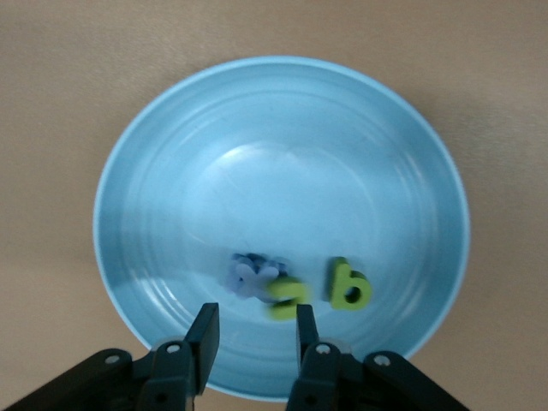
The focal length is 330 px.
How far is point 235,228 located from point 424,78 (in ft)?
0.429

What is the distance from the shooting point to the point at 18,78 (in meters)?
0.178

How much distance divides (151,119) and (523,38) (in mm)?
189

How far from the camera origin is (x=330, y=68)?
0.476 feet

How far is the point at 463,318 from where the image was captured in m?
0.215

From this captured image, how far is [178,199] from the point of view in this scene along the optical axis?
0.190m

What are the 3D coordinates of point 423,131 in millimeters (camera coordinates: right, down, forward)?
(68, -36, 154)

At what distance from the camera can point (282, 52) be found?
0.558 feet

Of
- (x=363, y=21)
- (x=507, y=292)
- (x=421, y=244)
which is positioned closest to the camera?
(x=363, y=21)

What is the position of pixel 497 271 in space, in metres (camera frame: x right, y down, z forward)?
(0.137, 0.039, 0.204)

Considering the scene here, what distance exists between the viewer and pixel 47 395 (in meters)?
0.092

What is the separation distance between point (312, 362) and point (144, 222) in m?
0.126

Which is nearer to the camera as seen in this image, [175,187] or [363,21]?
[363,21]

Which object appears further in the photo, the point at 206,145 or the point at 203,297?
the point at 203,297

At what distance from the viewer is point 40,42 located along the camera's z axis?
17.2cm

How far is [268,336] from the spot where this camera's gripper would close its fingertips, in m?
0.054

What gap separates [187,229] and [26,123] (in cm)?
10.8

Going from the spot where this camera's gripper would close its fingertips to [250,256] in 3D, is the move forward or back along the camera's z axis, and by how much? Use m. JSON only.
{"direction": "forward", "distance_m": 0.037}

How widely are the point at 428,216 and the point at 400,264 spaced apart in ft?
0.112

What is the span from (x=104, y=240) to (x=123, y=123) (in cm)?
6.5

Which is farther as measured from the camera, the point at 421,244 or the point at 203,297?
the point at 203,297

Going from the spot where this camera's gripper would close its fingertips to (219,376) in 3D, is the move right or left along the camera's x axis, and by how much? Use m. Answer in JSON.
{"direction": "left", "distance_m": 0.026}

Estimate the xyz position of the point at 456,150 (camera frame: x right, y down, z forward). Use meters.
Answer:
(0.100, -0.033, 0.183)

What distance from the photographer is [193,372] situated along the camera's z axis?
0.378 feet

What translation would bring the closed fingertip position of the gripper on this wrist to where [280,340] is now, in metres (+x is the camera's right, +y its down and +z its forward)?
(0.013, 0.023, 0.050)

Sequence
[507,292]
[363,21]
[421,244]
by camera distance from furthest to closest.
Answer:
1. [507,292]
2. [421,244]
3. [363,21]

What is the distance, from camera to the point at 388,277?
0.652 feet
